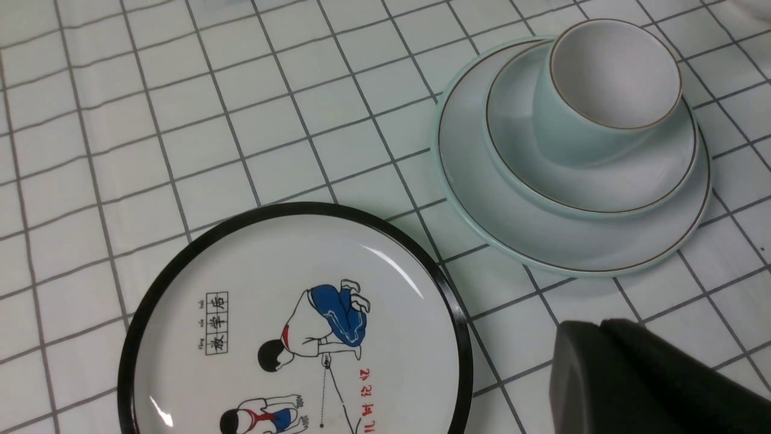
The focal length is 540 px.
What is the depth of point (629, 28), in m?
0.309
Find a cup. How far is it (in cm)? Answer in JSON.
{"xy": [609, 85], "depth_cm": 32.7}
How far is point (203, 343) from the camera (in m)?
0.311
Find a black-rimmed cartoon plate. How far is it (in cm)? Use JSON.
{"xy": [298, 336], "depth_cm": 31.6}
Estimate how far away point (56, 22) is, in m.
0.412
